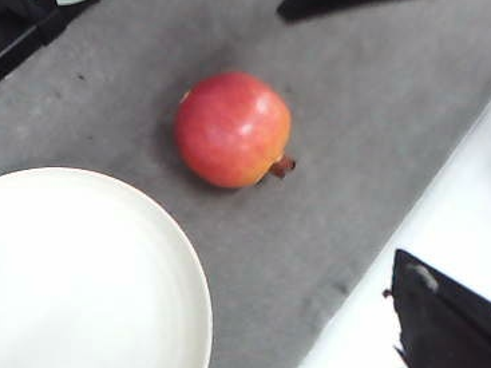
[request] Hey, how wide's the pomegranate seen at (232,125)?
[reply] Just about 8.0 cm.
